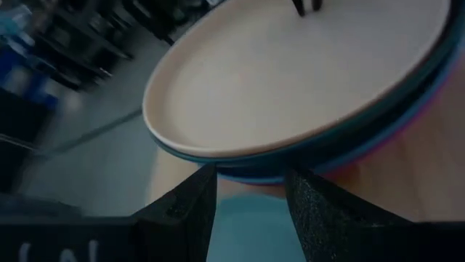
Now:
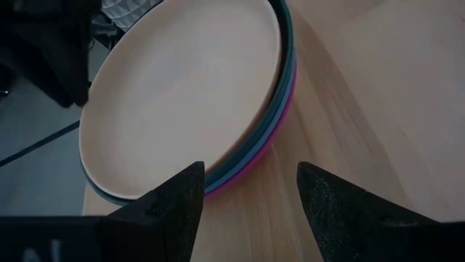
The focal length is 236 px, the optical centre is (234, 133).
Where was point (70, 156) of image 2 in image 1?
[141, 137]
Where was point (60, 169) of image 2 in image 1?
[133, 147]
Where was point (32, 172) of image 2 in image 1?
[112, 148]
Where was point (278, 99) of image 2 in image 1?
moved
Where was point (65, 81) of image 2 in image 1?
moved
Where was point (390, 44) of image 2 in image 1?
out of view
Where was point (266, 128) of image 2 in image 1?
moved
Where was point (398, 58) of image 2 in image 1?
out of view
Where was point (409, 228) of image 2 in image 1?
on the gripper
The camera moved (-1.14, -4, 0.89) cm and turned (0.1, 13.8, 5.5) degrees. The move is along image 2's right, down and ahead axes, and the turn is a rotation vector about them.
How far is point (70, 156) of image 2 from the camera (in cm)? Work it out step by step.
Same point in image 1: (141, 137)
Lens distortion: small
With the camera's turn undone = (141, 137) rotated by (-0.1, -13.8, -5.5) degrees = (68, 151)
Shift in y = 151 - 156 = -5 px, too small to triangulate
Depth by eye ≈ 176.9 cm
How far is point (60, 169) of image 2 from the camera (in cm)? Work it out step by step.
Same point in image 1: (133, 147)
Lens distortion: small
With the camera's turn undone = (133, 147) rotated by (-0.1, -13.8, -5.5) degrees = (59, 164)
Shift in y = 164 - 169 = -5 px, too small to triangulate
Depth by eye ≈ 175.6 cm
